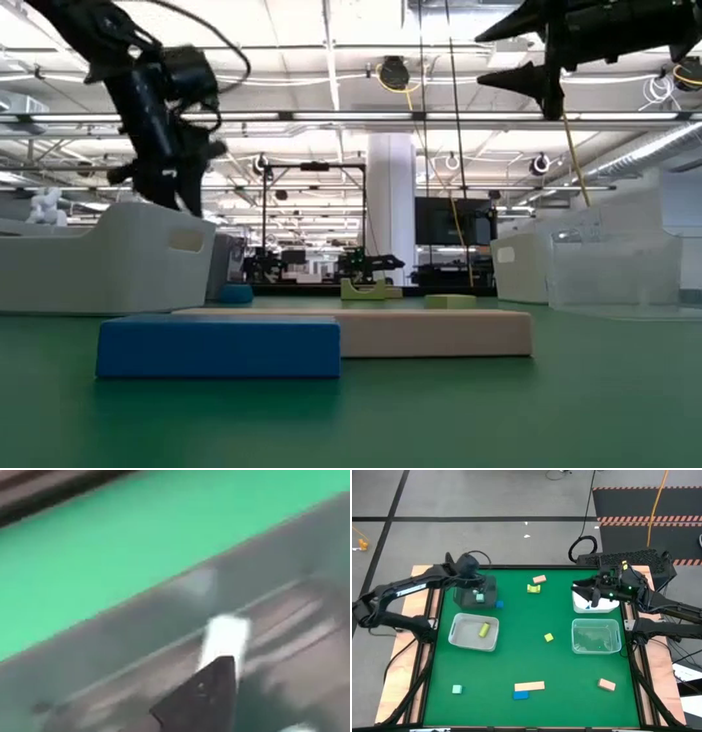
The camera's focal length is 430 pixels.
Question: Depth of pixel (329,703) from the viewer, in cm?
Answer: 20.8

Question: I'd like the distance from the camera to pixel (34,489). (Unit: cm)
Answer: 23.6

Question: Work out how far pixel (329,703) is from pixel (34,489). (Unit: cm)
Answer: 18.5

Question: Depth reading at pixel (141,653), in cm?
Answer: 21.8

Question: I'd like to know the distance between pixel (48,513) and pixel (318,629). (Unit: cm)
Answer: 15.7

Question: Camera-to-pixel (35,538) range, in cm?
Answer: 24.6

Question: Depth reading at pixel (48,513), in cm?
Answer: 24.8

